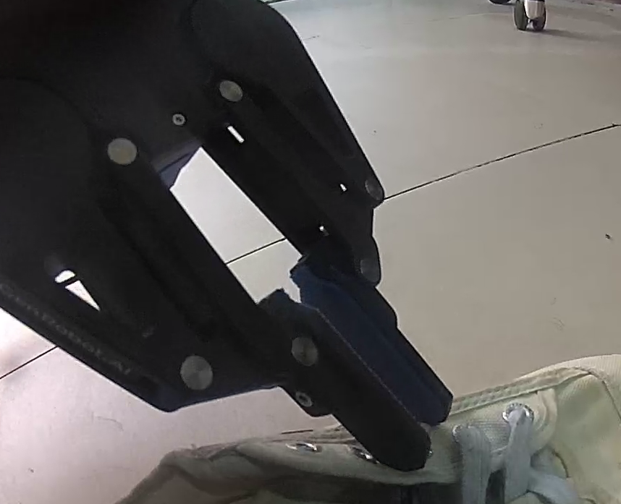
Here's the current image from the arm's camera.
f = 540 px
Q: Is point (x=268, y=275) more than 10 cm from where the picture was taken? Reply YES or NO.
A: YES
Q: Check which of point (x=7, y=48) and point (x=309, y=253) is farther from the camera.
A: The more distant is point (x=309, y=253).
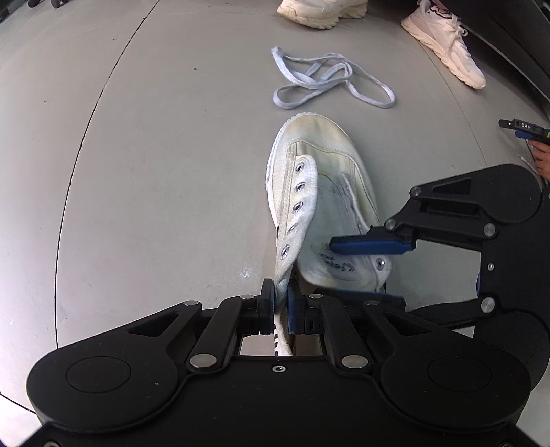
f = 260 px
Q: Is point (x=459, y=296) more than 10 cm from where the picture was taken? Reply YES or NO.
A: YES
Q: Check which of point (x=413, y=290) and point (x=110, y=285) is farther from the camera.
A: The more distant is point (x=413, y=290).
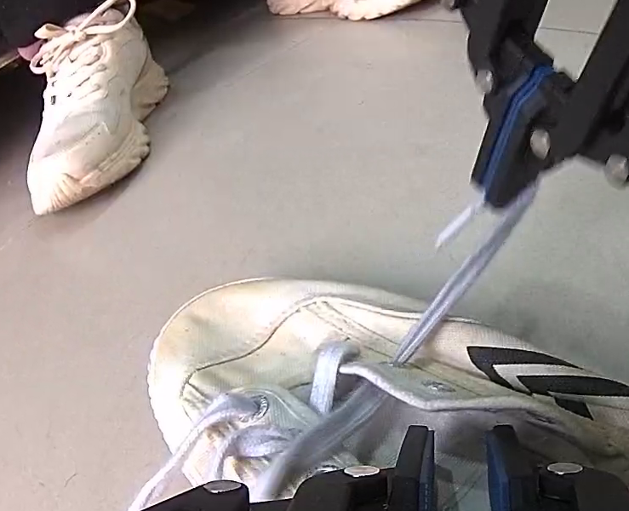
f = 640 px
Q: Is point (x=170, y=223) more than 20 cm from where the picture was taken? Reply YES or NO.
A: YES
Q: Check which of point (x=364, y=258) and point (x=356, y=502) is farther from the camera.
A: The more distant is point (x=364, y=258).
